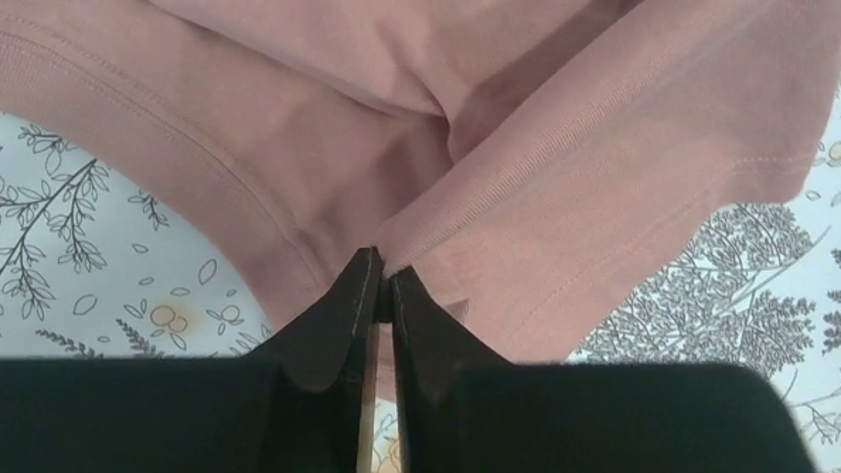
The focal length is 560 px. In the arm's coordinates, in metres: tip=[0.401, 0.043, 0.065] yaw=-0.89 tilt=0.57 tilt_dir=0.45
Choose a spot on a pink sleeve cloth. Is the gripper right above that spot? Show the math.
Pink sleeve cloth: at (493, 67)
Going straight down, the gripper lands at: (363, 205)
Error right in the picture ≈ 0.043 m
Error up in the picture ≈ 0.047 m
Picture right, in the arm's axes = (cos(yaw), sin(yaw)) = (cos(-0.89), sin(-0.89)) = (0.629, -0.777)
Picture up, in the arm's axes = (-sin(yaw), cos(yaw)) = (0.777, 0.629)
Move = error right × picture right + error up × picture up = 0.043 × (0.629, -0.777) + 0.047 × (0.777, 0.629) = (0.064, -0.004) m
Target = tip + move = (0.401, 0.043) + (0.064, -0.004) = (0.465, 0.039) m
Distance to move = √(0.064² + (-0.004)²) = 0.064 m
Lined up (within 0.02 m)? 0.064 ≥ 0.02, so no
